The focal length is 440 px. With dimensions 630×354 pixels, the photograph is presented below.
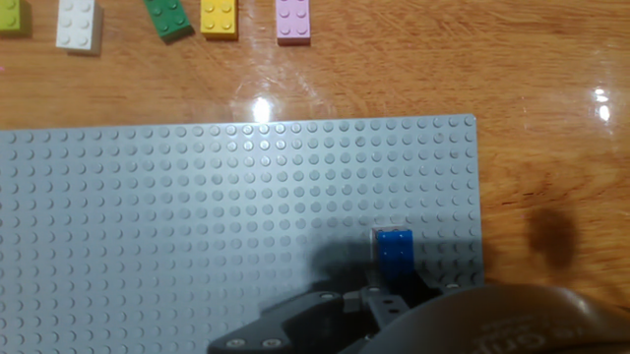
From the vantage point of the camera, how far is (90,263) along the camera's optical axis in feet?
0.704

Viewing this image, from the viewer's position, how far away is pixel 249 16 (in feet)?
0.732

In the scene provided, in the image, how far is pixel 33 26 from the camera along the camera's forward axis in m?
0.216

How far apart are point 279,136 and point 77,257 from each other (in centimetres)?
11.3

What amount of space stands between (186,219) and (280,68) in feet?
0.289

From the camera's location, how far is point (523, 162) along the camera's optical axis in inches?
9.10

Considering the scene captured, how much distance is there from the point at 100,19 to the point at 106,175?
0.076 meters

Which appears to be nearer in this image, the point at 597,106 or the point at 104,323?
the point at 104,323

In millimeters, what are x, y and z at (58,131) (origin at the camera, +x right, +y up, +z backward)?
(-126, 23, -215)

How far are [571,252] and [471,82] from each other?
0.102 m

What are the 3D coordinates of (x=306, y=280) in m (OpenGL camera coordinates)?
(-0.007, -0.051, -0.220)

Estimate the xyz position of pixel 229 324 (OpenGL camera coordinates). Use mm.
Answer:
(-45, -71, -218)

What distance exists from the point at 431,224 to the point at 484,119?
0.201ft

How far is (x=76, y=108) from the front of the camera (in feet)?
0.712

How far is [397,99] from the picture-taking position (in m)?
0.228

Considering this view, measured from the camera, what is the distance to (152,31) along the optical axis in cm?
22.0

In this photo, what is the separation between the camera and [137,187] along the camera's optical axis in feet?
0.710

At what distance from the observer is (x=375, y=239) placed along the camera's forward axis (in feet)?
0.711

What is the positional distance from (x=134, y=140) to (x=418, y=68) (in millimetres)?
146
